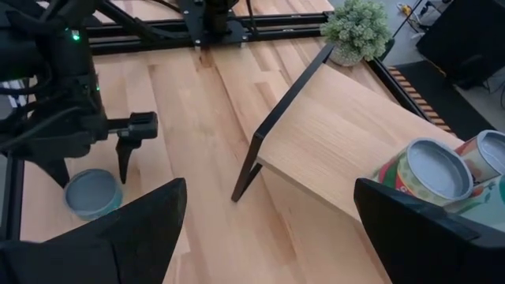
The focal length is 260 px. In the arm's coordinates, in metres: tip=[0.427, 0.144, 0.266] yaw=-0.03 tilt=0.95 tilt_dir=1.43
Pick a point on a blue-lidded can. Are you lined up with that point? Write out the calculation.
Blue-lidded can: at (93, 193)
Spot straight below the gripper: (228, 271)
Offset right in the picture ≈ -0.189 m
Offset up in the picture ≈ 0.086 m
Picture right, in the arm's axes = (cos(yaw), sin(yaw)) = (cos(-0.03), sin(-0.03)) = (1.000, -0.030)
Picture up, in the arm's axes = (-sin(yaw), cos(yaw)) = (0.030, 1.000)
Move = offset right × picture right + offset up × picture up = -0.189 × (1.000, -0.030) + 0.086 × (0.030, 1.000) = (-0.186, 0.092) m
Goal = tip + move = (0.427, 0.144) + (-0.186, 0.092) = (0.241, 0.236) m
Length of the move = √((-0.186)² + 0.092²) = 0.208 m
Lined up (within 0.02 m)? 0.208 ≥ 0.02, so no
